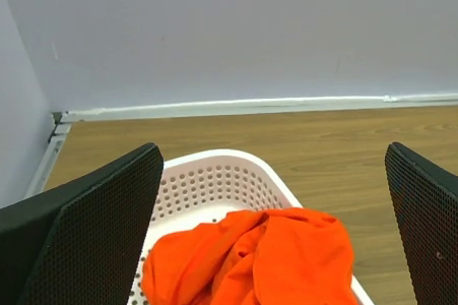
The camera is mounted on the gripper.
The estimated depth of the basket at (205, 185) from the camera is 513 mm.
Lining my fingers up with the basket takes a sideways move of 101 mm to the left.
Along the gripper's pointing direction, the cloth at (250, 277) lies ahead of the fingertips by 28 mm.
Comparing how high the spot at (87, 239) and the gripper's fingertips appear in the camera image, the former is lower.
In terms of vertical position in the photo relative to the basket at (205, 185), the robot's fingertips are further up.
